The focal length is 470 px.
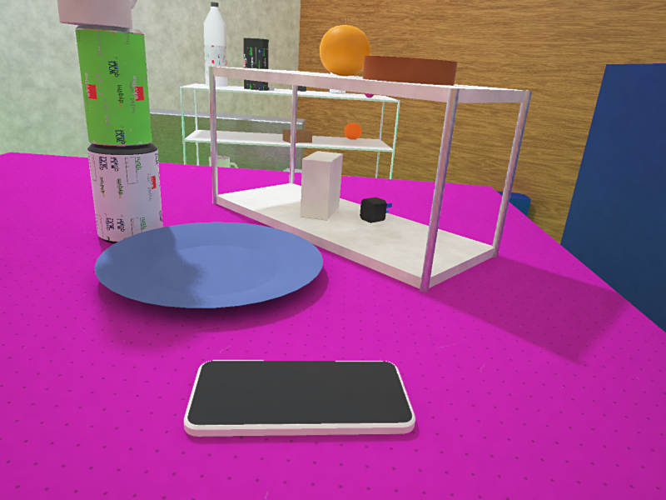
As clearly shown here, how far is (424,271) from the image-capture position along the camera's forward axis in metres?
0.475

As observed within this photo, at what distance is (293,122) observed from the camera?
79.3 centimetres

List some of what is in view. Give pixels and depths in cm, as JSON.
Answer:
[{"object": "box", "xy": [320, 185], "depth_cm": 62.9}, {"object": "charger", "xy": [374, 209], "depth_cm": 63.6}, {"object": "plate", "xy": [208, 265], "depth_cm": 50.1}]

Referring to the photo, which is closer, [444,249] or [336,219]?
[444,249]

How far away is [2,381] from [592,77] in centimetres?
285.6

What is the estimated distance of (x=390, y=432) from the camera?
28.9 centimetres

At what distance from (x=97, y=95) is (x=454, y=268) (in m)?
0.423

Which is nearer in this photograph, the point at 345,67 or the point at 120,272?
the point at 120,272

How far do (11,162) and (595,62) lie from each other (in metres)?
2.642

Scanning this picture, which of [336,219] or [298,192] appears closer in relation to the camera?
[336,219]

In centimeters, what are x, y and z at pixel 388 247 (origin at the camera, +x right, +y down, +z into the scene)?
(6.6, -0.2, 56.2)

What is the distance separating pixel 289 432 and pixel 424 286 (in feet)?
0.796

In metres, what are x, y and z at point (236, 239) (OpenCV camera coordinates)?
(-0.116, -0.013, 0.567)

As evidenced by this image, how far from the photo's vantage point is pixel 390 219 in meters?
0.669

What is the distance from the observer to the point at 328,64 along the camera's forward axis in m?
0.602

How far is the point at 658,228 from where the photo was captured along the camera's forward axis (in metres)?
0.718

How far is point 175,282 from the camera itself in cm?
45.9

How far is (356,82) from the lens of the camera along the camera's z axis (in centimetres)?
48.9
